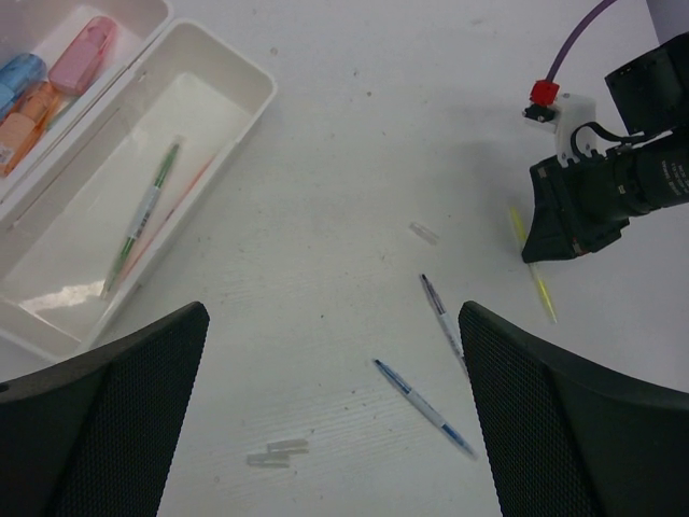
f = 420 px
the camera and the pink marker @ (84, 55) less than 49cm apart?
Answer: Yes
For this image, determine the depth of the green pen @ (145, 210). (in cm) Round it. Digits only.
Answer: 36
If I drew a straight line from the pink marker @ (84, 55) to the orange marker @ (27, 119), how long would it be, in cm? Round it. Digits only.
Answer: 7
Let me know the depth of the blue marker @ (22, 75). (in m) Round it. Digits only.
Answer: 0.33
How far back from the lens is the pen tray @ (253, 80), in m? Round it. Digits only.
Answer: 0.37
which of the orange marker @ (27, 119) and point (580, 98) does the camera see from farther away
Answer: point (580, 98)
